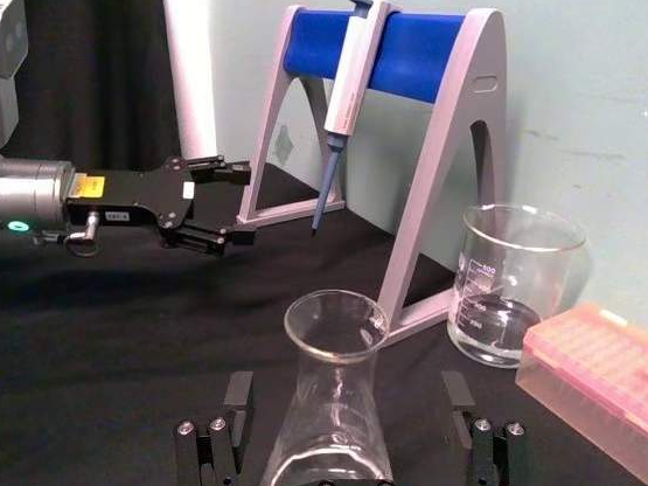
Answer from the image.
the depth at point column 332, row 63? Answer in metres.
Roughly 0.474 metres from the viewpoint.
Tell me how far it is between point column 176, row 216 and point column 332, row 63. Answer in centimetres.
It's about 23.3 centimetres.
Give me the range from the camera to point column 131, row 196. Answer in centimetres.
37.0 centimetres or so.
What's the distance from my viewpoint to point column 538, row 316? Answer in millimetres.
About 368 millimetres from the camera.
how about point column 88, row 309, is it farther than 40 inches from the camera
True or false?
False.
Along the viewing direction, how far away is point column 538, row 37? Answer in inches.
It's roughly 15.4 inches from the lens.
